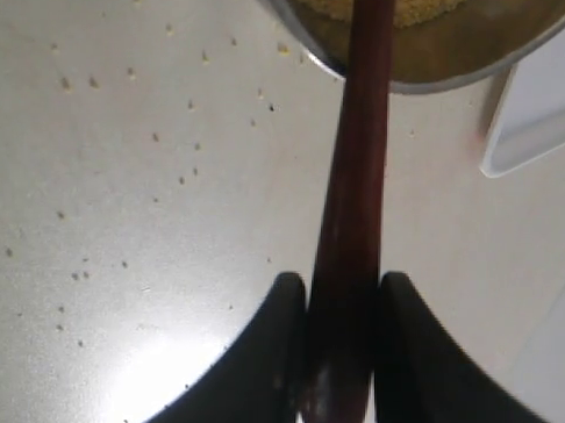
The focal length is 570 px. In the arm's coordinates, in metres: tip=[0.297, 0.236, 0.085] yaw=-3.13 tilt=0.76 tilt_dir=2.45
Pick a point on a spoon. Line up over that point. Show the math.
Spoon: at (340, 346)
Going straight down, the gripper lands at: (154, 75)
Gap right in the image ≈ -0.008 m, after correcting for the viewing angle (in raw pixels, the point is right of the landing spot)
Gap up in the image ≈ 0.011 m, after correcting for the viewing angle (in raw pixels, the point is below the landing spot)
Image right, in the arm's axes = (cos(yaw), sin(yaw)) = (cos(-3.13), sin(-3.13)) = (-1.000, -0.012)
Image up, in the arm's axes = (-sin(yaw), cos(yaw)) = (0.012, -1.000)
Move = gap right × image right + gap up × image up = -0.008 × (-1.000, -0.012) + 0.011 × (0.012, -1.000) = (0.008, -0.011) m
Goal = tip + move = (0.297, 0.236) + (0.008, -0.011) = (0.305, 0.225) m
Distance to move = √(0.008² + (-0.011)²) = 0.014 m
Lined up already (within 0.02 m)? 0.014 < 0.02, so yes
